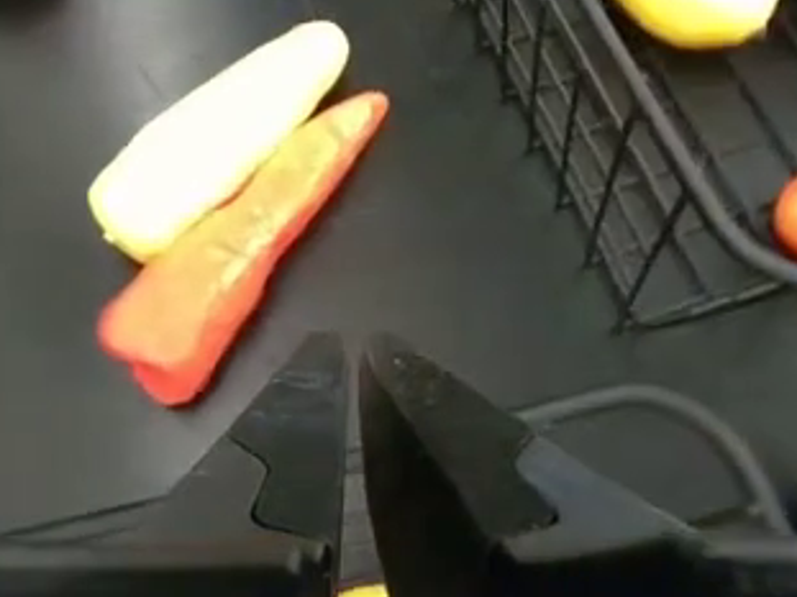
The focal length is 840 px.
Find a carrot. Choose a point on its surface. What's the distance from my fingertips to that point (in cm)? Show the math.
Where the fingertips would meet: at (369, 374), depth ≈ 10.9 cm
Carrot: at (170, 326), depth ≈ 26.6 cm
Forward = object depth - fingertip depth = 26.6 - 10.9 = 15.7 cm
Right of the fingertips ≈ -4.8 cm
Down from the fingertips ≈ 1.2 cm
Distance = √(forward² + right² + down²) = √(15.7² + (-4.8)² + 1.2²) = 16.5 cm
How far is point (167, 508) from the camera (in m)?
0.06
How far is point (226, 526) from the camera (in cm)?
6.0
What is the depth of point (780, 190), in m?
0.31
